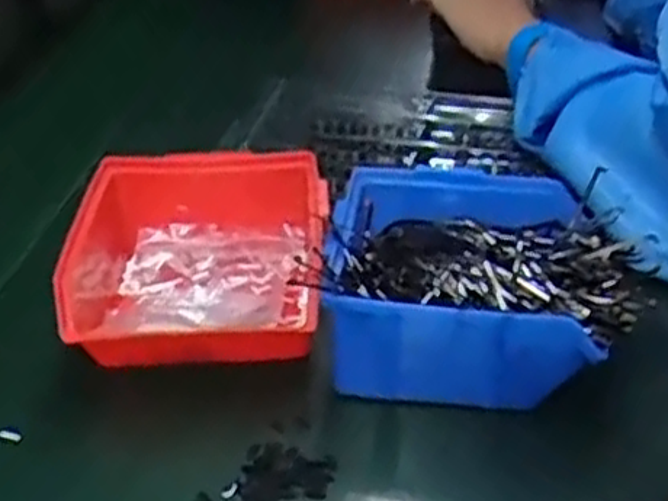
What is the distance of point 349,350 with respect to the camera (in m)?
0.445

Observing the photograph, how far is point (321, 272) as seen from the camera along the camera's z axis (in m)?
0.442

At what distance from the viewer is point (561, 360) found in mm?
422

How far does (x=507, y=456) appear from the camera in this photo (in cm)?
45.2

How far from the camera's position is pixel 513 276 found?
456mm

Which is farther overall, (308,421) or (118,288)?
(118,288)

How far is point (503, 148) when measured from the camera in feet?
2.181

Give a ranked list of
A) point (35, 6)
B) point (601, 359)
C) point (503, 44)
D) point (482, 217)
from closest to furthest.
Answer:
point (601, 359), point (482, 217), point (503, 44), point (35, 6)

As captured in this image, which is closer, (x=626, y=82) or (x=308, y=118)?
(x=626, y=82)

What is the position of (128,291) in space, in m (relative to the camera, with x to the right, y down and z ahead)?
(-0.116, 0.023, 0.535)

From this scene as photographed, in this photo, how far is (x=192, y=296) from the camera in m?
0.501

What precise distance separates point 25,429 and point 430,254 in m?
0.217

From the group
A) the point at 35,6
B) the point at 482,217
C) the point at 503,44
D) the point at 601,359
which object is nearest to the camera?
the point at 601,359

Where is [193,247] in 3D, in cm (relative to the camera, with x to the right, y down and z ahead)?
(-8.3, -0.2, 56.1)

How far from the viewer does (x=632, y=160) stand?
0.533 m

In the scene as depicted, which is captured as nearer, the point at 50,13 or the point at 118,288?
the point at 118,288

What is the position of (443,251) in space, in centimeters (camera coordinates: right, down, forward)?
(5.8, 0.1, 48.9)

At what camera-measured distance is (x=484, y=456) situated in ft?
1.489

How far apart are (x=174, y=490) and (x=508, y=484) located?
0.523 feet

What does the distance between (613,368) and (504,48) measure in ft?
1.093

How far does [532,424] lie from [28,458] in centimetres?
23.6

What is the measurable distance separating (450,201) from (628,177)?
0.107 m

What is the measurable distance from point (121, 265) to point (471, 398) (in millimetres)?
232
